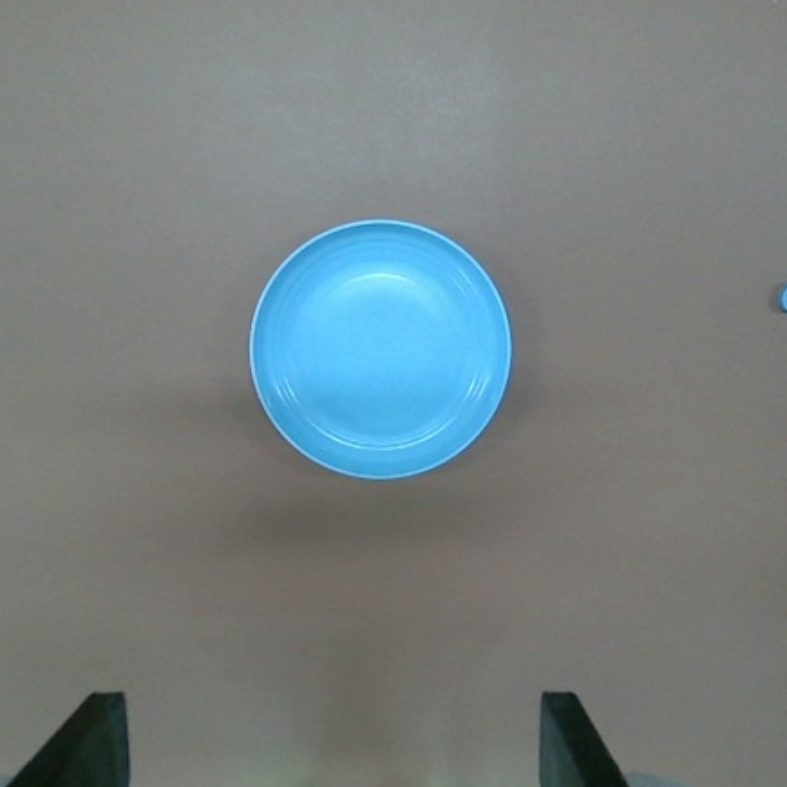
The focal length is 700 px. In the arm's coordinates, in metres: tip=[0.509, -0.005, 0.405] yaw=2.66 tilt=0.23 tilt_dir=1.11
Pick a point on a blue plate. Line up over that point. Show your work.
Blue plate: at (382, 350)
Where the gripper would land: (363, 359)
Offset right in the picture ≈ 0.016 m
Offset up in the picture ≈ 0.007 m
Picture right, in the arm's axes = (cos(yaw), sin(yaw)) = (cos(2.66), sin(2.66)) = (-0.886, 0.463)
Picture up, in the arm's axes = (-sin(yaw), cos(yaw)) = (-0.463, -0.886)
Move = offset right × picture right + offset up × picture up = 0.016 × (-0.886, 0.463) + 0.007 × (-0.463, -0.886) = (-0.017, 0.001) m
Goal = tip + move = (0.509, -0.005) + (-0.017, 0.001) = (0.492, -0.004) m
Distance to move = √((-0.017)² + 0.001²) = 0.017 m
Lined up before moving (within 0.02 m)? 0.017 < 0.02, so yes
